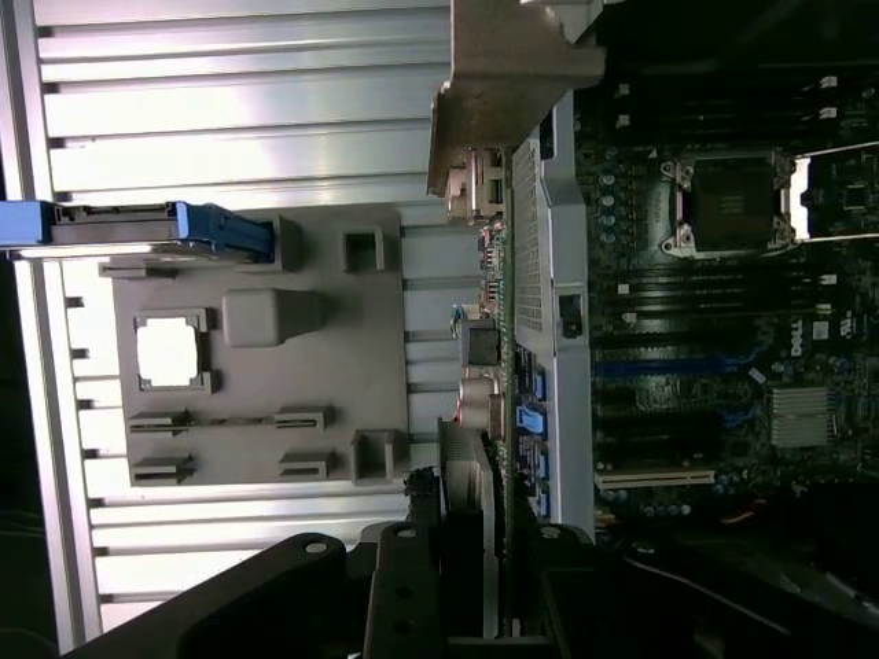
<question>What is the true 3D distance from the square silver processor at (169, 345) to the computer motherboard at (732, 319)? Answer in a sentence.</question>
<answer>The 3D distance between the square silver processor at (169, 345) and the computer motherboard at (732, 319) comes to 16.2 in.</answer>
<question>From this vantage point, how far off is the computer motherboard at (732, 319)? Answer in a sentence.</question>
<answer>The camera sees the computer motherboard at (732, 319) at a depth of 15.5 in.</answer>
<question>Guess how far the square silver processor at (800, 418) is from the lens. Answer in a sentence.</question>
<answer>Seen from the camera, the square silver processor at (800, 418) lies at a depth of 15.6 in.</answer>
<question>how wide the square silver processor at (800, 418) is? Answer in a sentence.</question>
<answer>To fit around the square silver processor at (800, 418), the fingers should spread 1.8 in.</answer>
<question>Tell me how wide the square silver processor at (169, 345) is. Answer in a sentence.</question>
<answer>To fit around the square silver processor at (169, 345), the fingers should spread 1.9 in.</answer>
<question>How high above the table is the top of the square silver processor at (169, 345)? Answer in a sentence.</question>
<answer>The top of the square silver processor at (169, 345) is 0.9 in above the table.</answer>
